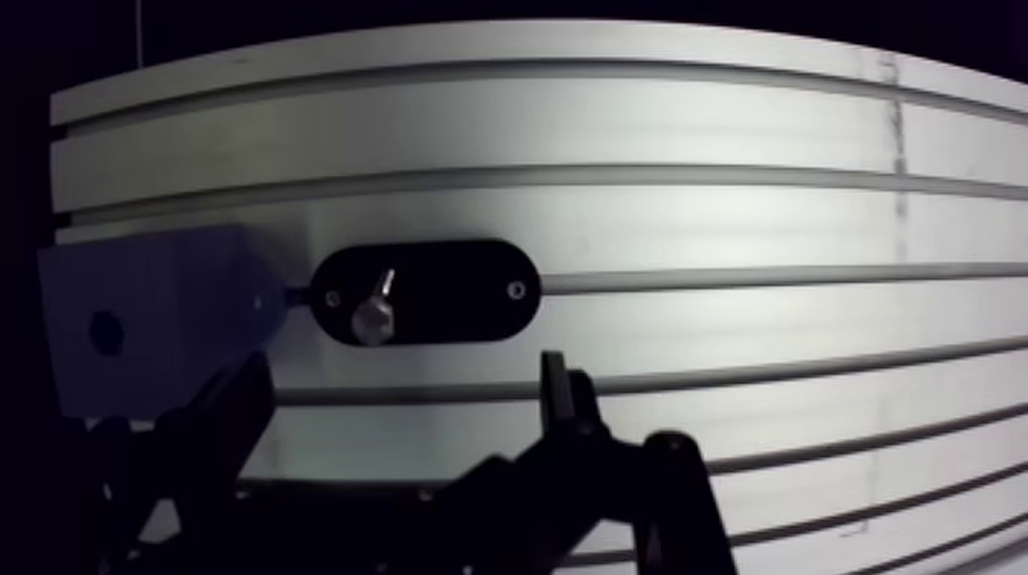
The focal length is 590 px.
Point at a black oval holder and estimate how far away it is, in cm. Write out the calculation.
Position in the image: (465, 292)
Opposite edges: (305, 298), (540, 288)
Apparent span = sqrt((540 - 305)^2 + (298 - 288)^2) = 235 px
True span: about 10.6 cm
Distance from the camera = focal length * true span / apparent span = 590 * 10.6 / 235 = 26.6 cm
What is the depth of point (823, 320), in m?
0.28
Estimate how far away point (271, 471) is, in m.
0.28
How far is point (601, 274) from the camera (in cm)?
27.2
